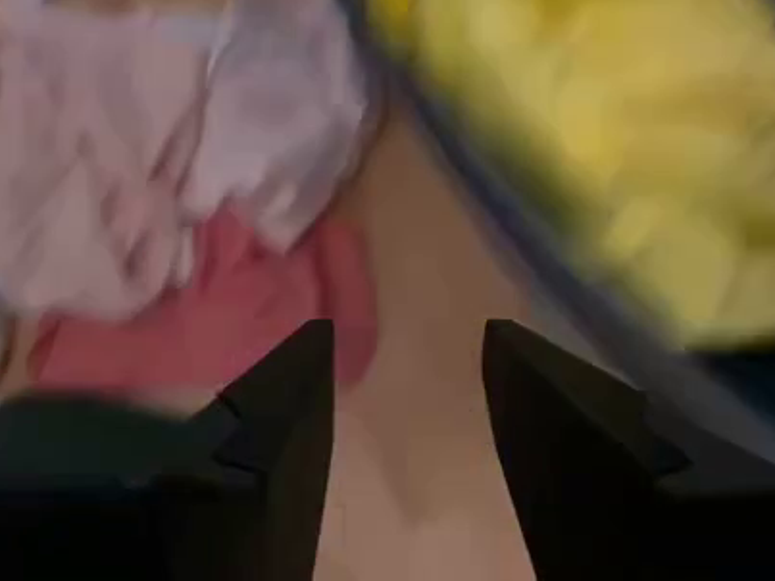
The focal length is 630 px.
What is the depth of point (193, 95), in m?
0.381
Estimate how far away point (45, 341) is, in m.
0.388
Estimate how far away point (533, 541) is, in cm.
8.5
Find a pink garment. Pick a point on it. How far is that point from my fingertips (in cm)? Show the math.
Where the fingertips would meet: at (413, 345), depth ≈ 10.9 cm
Pink garment: at (224, 320), depth ≈ 36.7 cm
Ahead = object depth - fingertip depth = 36.7 - 10.9 = 25.8 cm
Right of the fingertips ≈ -8.6 cm
Down from the fingertips ≈ 2.9 cm
Total distance = √(ahead² + right² + down²) = √(25.8² + (-8.6)² + 2.9²) = 27.3 cm
